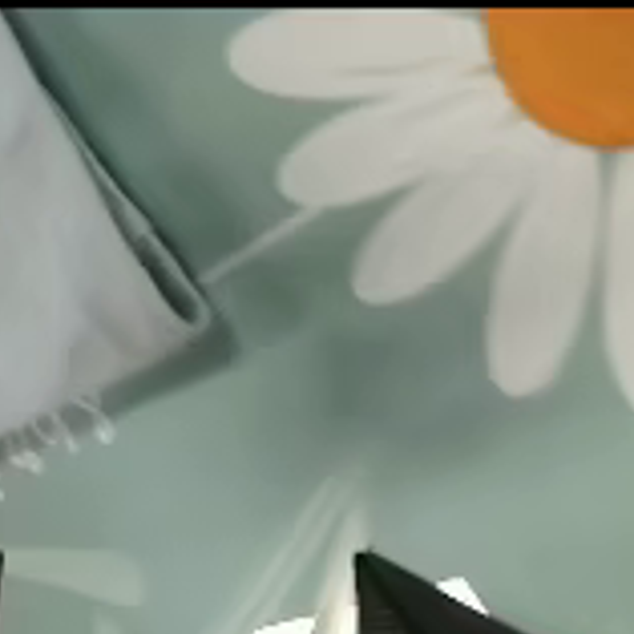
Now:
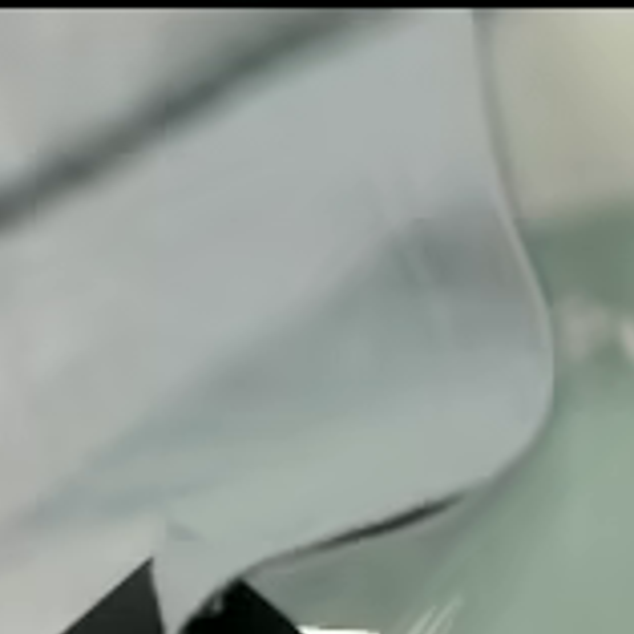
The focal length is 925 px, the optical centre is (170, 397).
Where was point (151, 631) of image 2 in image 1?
on the gripper
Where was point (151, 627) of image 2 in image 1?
on the gripper
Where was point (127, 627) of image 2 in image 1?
on the gripper
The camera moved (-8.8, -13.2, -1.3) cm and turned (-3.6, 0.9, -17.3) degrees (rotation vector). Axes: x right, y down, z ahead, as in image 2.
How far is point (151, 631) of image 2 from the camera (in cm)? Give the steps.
In image 1: it moves with the camera, so can't triangulate
Estimated depth ≈ 15.1 cm
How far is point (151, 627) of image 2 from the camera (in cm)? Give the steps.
In image 1: it moves with the camera, so can't triangulate
Estimated depth ≈ 15.3 cm
